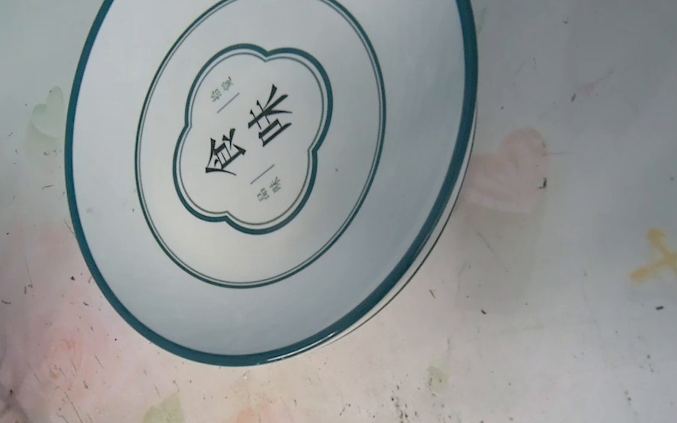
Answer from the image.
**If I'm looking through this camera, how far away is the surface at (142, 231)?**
Looks like 20.2 cm.

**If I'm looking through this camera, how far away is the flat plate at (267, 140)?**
Looks like 20.3 cm.

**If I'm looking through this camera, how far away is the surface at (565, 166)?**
Looks like 17.7 cm.

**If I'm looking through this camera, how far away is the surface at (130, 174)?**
Looks like 21.0 cm.

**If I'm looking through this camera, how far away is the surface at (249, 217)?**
Looks like 19.9 cm.

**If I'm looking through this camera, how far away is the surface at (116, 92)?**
Looks like 21.3 cm.

